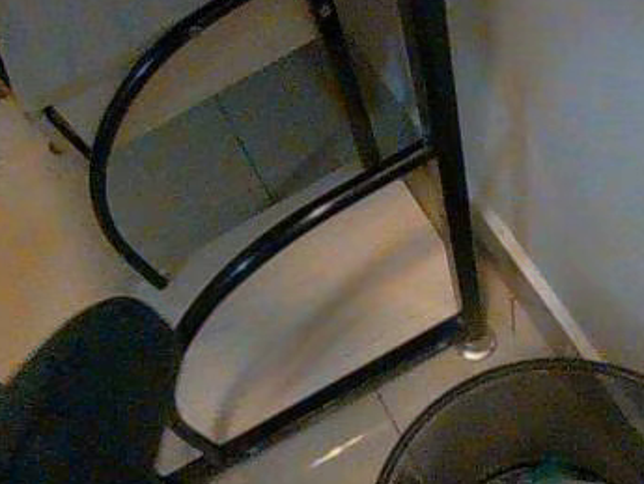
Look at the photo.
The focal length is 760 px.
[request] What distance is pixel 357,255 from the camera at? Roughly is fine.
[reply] 83 cm
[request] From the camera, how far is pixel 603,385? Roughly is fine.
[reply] 53 cm
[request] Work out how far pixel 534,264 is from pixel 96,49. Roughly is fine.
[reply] 43 cm
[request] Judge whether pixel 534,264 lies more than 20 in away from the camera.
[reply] Yep
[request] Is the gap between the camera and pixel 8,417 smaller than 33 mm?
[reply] Nope
